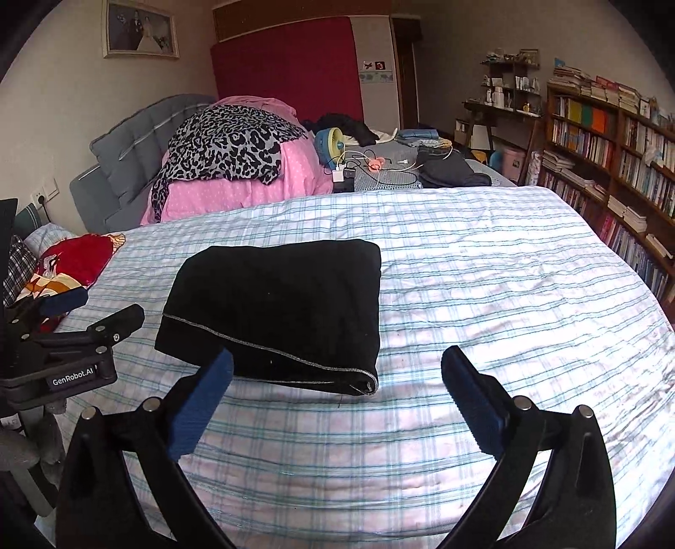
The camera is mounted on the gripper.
- Q: distance between the surface at 322,459 and the surface at 490,131? Use a full sentence.
- distance from the surface at 322,459 to the surface at 490,131 is roughly 3.67 m
- Q: distance between the surface at 156,393 and the surface at 251,78? Use a full sentence.
- distance from the surface at 156,393 to the surface at 251,78 is roughly 3.55 m
- Q: distance between the surface at 427,313 and the surface at 294,66? Use a full sentence.
- distance from the surface at 427,313 to the surface at 294,66 is roughly 3.41 m
- distance from camera to the surface at 427,313? Use a full sentence.
- The distance between the lens and the surface at 427,313 is 0.31 m.
